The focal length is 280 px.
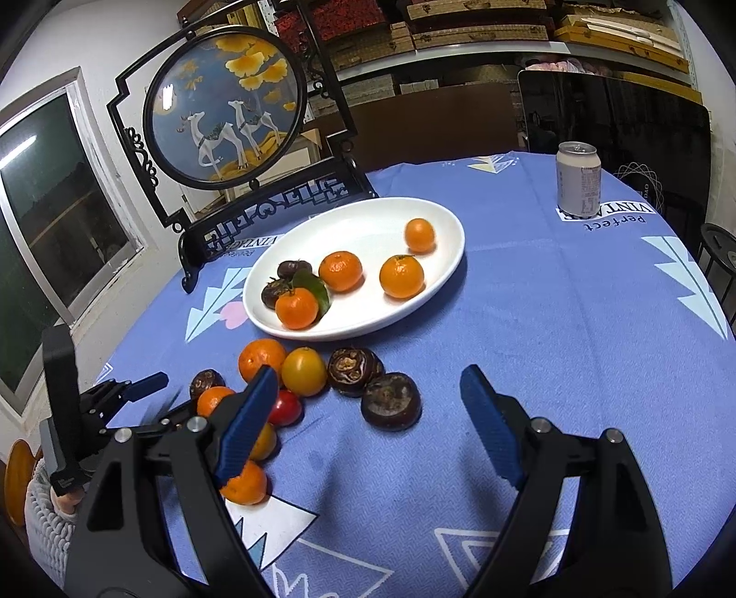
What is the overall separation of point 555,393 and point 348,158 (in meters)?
0.454

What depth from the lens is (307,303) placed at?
257 mm

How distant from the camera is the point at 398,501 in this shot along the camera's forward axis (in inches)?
5.45

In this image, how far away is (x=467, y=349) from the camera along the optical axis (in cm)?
20.9

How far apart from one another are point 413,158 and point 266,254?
90.4 cm

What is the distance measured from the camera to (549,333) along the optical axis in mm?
190

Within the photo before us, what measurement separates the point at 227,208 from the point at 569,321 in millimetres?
534

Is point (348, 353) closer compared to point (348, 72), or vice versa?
point (348, 353)

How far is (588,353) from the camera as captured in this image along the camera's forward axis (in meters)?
0.163

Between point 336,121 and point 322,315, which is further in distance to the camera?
point 336,121

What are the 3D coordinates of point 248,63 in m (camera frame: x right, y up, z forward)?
(-0.197, 0.376, 0.319)

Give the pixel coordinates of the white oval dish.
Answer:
[368,313]

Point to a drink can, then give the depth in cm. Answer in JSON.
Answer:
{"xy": [578, 180], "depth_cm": 25.1}

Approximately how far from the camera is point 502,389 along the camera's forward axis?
0.173m

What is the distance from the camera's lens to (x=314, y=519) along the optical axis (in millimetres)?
138

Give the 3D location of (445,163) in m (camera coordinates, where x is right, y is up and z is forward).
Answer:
(0.161, 0.266, 0.528)

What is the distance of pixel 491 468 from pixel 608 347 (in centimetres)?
13.0

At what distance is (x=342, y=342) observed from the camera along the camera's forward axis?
255mm

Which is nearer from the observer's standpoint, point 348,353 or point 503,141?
point 348,353
